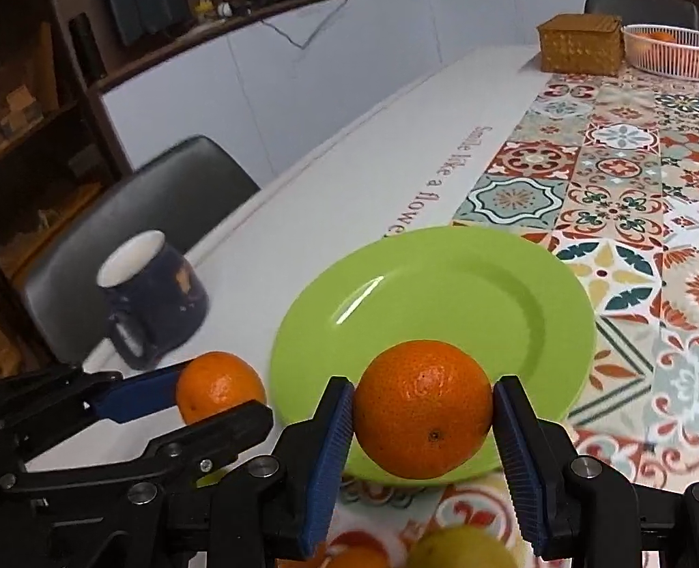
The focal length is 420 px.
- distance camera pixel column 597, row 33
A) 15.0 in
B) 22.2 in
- B)
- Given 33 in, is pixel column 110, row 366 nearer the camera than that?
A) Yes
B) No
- A)
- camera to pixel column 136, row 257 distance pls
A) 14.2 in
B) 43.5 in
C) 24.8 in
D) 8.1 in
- A)
